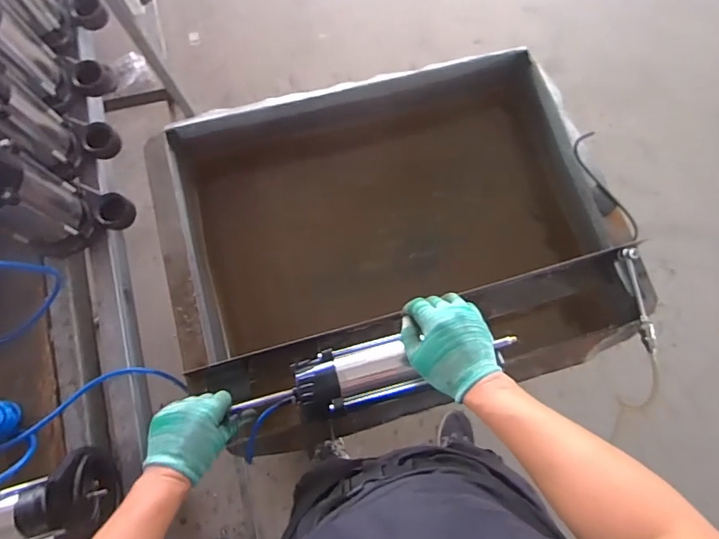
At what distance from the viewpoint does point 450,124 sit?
101.3 cm

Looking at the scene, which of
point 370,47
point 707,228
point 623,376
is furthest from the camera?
point 370,47

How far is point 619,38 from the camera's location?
1.613 m

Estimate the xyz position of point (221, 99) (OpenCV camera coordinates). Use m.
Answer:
(-0.498, -0.618, 1.737)

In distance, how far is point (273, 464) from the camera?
141.5 cm

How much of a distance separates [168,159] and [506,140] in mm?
691

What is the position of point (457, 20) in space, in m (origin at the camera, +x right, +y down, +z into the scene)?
(0.385, -0.972, 1.824)

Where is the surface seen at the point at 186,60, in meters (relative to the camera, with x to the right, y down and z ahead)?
(-0.635, -0.772, 1.773)

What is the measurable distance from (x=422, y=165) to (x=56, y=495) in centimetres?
84.8

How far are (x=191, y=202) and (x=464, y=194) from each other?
579mm

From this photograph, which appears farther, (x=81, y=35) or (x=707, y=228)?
(x=707, y=228)

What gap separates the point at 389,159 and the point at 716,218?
1285mm

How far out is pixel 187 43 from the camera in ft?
5.820

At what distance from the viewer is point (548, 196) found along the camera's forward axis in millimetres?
1038

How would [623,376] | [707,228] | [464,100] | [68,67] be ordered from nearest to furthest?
[68,67] → [464,100] → [623,376] → [707,228]

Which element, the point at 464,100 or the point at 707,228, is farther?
the point at 707,228

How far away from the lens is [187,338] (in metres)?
0.745

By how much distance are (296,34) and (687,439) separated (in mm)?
1959

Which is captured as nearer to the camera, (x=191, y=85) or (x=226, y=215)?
(x=226, y=215)

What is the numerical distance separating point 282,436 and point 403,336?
0.274 metres

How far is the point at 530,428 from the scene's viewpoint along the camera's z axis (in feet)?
1.574

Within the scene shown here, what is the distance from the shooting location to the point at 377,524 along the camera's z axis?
38.5 cm

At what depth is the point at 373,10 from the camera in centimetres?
182.6
